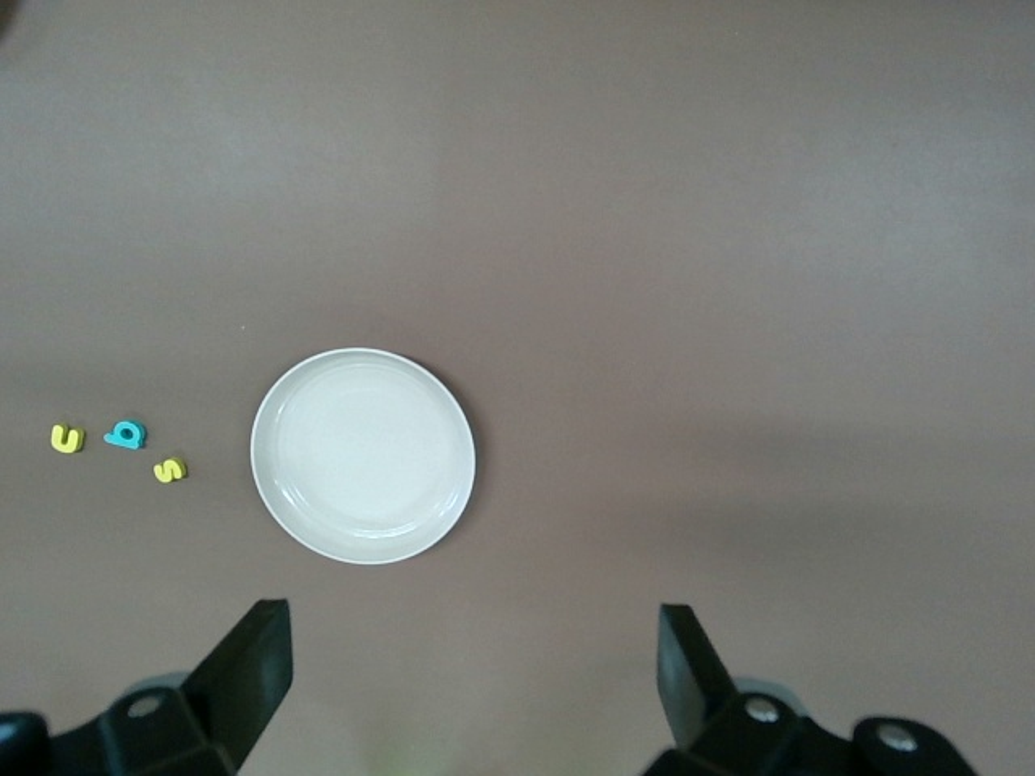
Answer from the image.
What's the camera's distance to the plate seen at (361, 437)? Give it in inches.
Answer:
The depth is 22.4 inches.
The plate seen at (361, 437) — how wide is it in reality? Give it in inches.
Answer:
Around 7.8 inches across.
